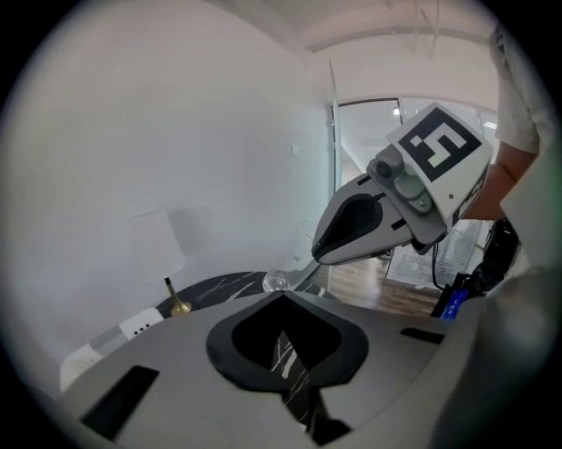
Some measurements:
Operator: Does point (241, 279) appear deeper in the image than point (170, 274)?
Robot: Yes.
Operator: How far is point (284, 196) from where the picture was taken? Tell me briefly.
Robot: Around 94.4 cm.
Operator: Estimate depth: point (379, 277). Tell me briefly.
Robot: I'd say 153.5 cm.
